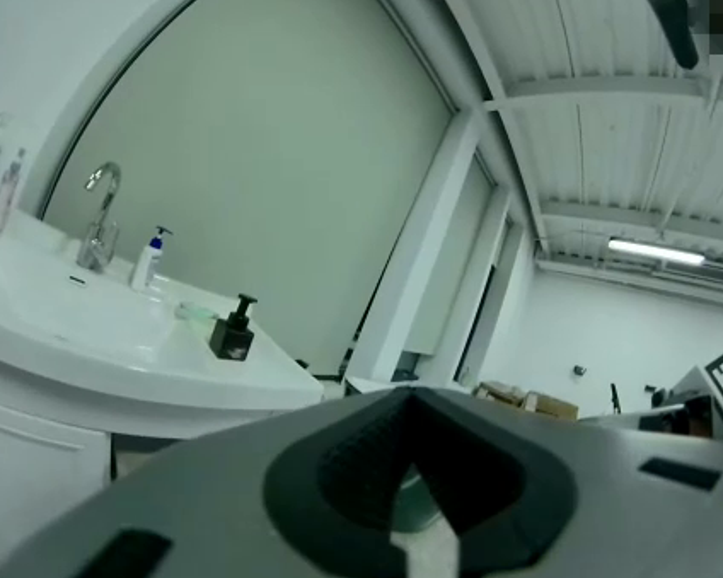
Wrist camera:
**Report the point-to-point distance between the surface at column 485, row 369 and the surface at column 628, row 224.**
2.28 metres.

**Estimate depth: the surface at column 474, row 270.**
2.18 metres.

**Measure the surface at column 381, row 89 to the surface at column 508, row 236, straight line.**
2.39 metres.

**Where along the depth axis is the surface at column 381, row 89, counting from the camera?**
1.16 metres.

**how far the surface at column 474, row 270 from the surface at column 636, row 210**
1.98 metres.

**Please determine whether the surface at column 324, row 157 is closer to the camera than the surface at column 508, row 236. (Y/N)**
Y.

**Report the depth value at the surface at column 636, row 210.**
1.68 metres.

